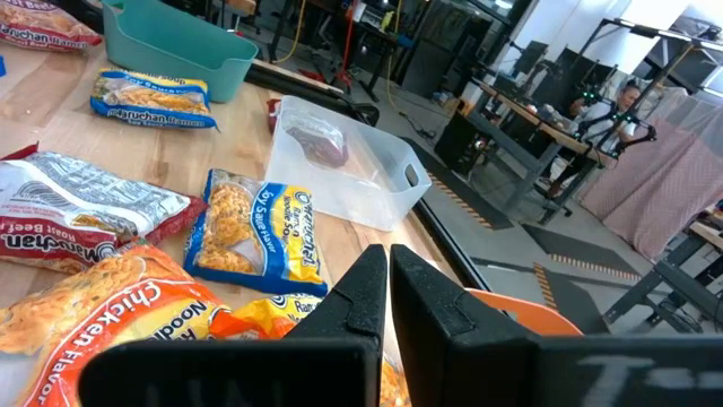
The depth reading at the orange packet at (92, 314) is 19 cm.
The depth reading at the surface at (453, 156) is 318 cm.
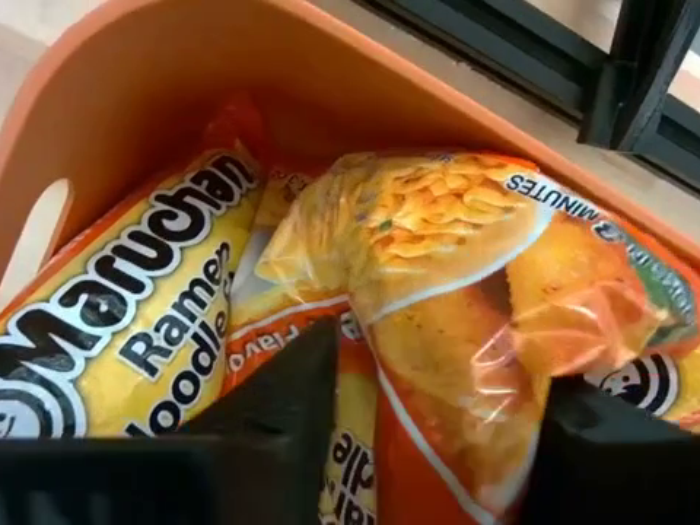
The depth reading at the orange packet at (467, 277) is 8 cm.
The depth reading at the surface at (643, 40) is 14 cm.
